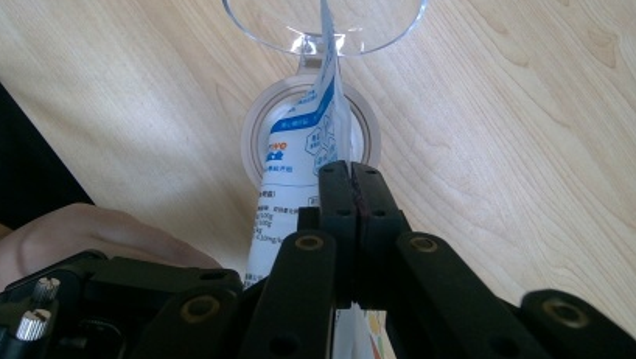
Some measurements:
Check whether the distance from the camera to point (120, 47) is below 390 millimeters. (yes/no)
Yes
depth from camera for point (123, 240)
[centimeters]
~17.2 centimeters
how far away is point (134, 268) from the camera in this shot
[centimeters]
~10.5 centimeters
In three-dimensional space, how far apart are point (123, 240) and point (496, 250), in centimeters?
~28.4 centimeters
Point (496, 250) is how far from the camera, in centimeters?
~29.3 centimeters
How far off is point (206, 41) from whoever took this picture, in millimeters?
~272 millimeters
